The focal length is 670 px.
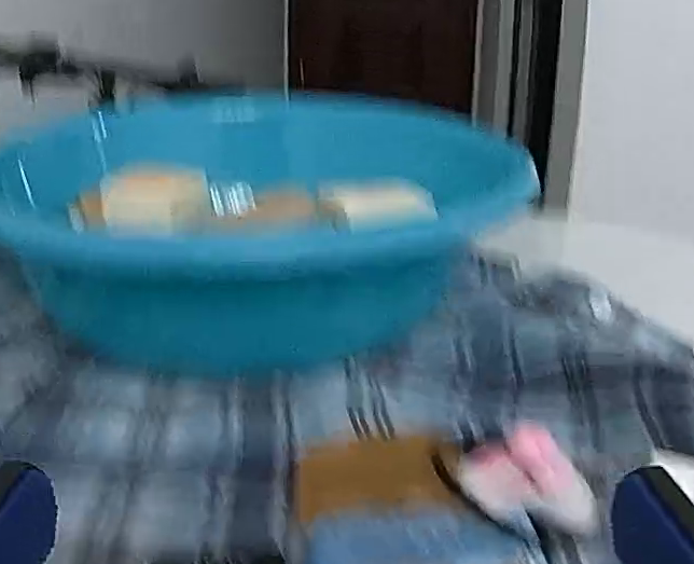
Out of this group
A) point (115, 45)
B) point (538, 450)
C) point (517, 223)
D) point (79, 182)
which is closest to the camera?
point (538, 450)

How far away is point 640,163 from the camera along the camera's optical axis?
1559 mm

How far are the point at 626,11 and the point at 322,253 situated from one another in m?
1.498

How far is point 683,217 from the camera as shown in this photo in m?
1.600

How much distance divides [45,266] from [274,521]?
15.4 centimetres

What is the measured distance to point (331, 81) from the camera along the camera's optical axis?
13.938ft

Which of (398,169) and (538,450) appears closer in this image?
(538,450)

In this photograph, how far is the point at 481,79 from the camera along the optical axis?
12.673 feet

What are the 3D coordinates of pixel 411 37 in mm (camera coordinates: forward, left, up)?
(4060, -419, 1572)

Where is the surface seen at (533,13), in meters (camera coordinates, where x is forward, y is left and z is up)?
(2.638, -0.818, 1.161)

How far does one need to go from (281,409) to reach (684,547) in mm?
230

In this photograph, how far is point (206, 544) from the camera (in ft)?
0.732

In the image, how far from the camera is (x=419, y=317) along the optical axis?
1.116ft

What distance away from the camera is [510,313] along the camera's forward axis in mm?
365

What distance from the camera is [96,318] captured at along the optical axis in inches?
11.64

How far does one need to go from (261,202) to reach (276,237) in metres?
0.164

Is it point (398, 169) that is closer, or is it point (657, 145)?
point (398, 169)

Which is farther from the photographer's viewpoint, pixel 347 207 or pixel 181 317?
pixel 347 207

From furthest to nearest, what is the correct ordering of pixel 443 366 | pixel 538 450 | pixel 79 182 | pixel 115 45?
pixel 115 45 → pixel 79 182 → pixel 443 366 → pixel 538 450

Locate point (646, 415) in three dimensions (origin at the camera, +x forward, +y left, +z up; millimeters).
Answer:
(255, -126, -56)

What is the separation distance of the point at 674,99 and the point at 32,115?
1.544 metres

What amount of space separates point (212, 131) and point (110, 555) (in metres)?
0.380

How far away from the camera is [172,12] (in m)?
2.156
